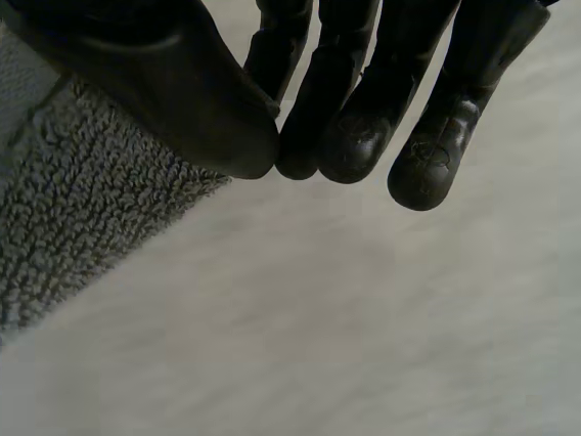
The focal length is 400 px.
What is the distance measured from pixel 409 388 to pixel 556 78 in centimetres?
47.8

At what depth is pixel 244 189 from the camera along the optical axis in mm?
537

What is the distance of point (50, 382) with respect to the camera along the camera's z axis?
1.574 feet

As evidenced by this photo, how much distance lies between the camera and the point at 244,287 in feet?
1.688

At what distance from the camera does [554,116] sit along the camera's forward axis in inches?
22.12

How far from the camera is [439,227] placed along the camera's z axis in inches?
21.21

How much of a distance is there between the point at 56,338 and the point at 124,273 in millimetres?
108

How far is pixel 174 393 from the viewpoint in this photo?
487 mm

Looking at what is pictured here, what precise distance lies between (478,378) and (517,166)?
28.9 centimetres

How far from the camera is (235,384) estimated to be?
0.493m

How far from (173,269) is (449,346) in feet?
1.195

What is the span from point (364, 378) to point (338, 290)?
0.112 m

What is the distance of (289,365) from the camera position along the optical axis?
501 millimetres

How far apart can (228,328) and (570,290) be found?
0.449m

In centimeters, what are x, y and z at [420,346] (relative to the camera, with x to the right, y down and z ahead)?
(16.5, 16.3, 51.1)

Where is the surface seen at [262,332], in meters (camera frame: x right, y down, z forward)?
(-0.035, 0.142, 0.506)

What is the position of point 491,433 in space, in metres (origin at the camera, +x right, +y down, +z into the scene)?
(0.248, 0.266, 0.496)

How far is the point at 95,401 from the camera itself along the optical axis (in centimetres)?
47.9

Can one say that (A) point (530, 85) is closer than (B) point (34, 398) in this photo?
No
